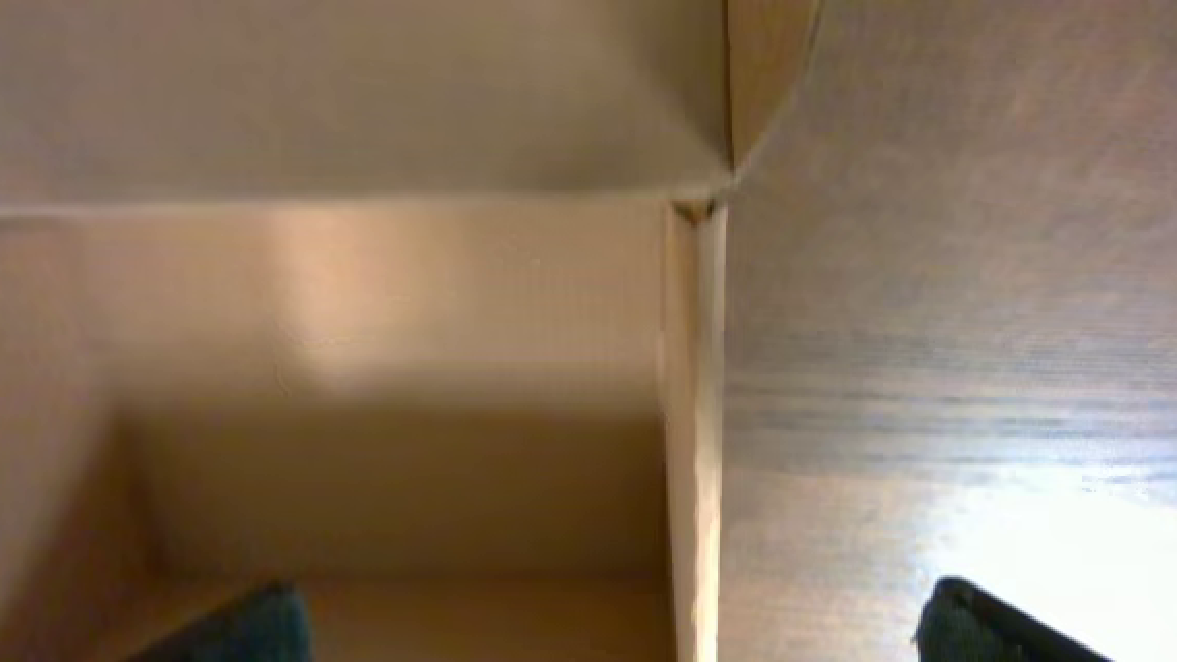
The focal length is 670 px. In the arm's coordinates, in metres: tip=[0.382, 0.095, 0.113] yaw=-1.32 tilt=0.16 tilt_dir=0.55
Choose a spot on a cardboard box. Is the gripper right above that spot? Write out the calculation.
Cardboard box: pixel (344, 220)
Spot straight below the gripper: (637, 364)
Offset right in the image ≈ -0.088 m
Offset up in the image ≈ 0.043 m
Image right, in the arm's axes = (cos(yaw), sin(yaw)) = (cos(-1.32), sin(-1.32)) = (0.248, -0.969)
Image up, in the arm's axes = (-sin(yaw), cos(yaw)) = (0.969, 0.248)
Move = offset right · image right + offset up · image up = -0.088 · (0.248, -0.969) + 0.043 · (0.969, 0.248) = (0.020, 0.096) m
Goal = tip + move = (0.382, 0.095) + (0.020, 0.096) = (0.402, 0.191) m
Length of the move = √(0.020² + 0.096²) = 0.098 m
Lined up (within 0.02 m)? 0.098 ≥ 0.02, so no
